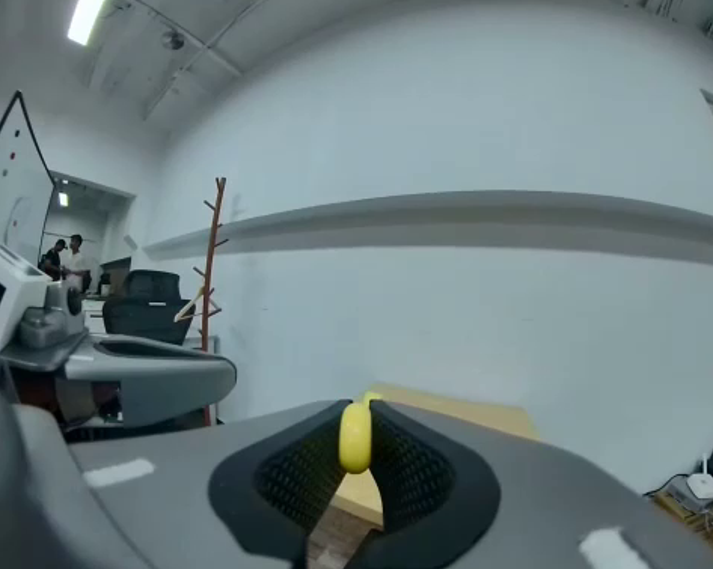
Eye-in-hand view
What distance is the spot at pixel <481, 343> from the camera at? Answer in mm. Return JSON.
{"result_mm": 759}

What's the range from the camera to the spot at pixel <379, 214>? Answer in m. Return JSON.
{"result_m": 0.973}

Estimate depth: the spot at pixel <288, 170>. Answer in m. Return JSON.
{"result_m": 1.046}

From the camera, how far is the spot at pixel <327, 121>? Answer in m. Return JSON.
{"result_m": 0.974}

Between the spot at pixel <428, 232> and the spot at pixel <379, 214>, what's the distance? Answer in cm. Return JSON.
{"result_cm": 23.6}

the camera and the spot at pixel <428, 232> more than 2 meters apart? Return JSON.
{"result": false}

